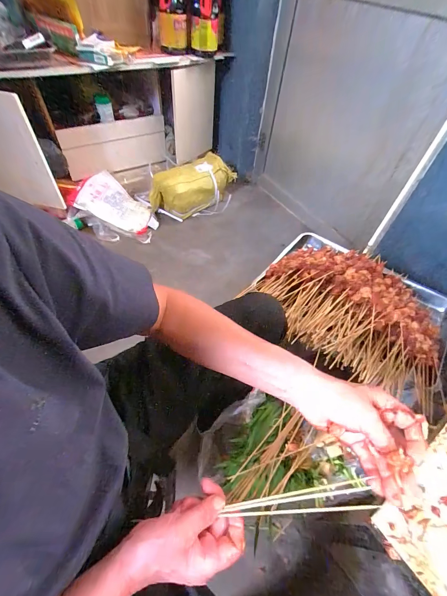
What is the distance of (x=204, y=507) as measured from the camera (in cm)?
31.0

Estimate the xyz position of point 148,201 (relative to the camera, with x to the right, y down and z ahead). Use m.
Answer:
(-0.365, -0.471, 1.335)

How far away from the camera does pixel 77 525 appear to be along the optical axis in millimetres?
272

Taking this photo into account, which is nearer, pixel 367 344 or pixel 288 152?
pixel 367 344

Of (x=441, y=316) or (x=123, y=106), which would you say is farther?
(x=123, y=106)

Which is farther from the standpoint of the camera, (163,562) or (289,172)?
(289,172)

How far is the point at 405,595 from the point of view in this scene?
0.605 m

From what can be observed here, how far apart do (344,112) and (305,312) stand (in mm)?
1003

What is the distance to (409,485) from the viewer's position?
28.2 cm

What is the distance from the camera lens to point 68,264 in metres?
0.219

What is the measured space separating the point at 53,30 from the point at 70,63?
0.127 m

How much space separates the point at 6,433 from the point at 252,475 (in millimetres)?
420

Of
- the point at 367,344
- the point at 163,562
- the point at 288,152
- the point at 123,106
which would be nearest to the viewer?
the point at 163,562

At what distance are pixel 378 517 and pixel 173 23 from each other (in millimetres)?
1452

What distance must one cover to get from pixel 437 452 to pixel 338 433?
4.58 inches

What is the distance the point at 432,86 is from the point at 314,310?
2.506ft

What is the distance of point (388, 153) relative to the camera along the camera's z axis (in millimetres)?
1007

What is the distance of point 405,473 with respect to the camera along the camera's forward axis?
286mm

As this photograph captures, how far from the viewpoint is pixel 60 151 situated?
3.540 ft

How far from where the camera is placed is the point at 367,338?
61.3cm

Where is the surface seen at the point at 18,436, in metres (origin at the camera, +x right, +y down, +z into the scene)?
(-0.151, 0.102, 0.201)

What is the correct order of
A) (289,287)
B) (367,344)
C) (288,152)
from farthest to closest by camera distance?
(288,152), (289,287), (367,344)

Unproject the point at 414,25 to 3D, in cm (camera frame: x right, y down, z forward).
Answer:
(52.6, -75.1, 75.3)
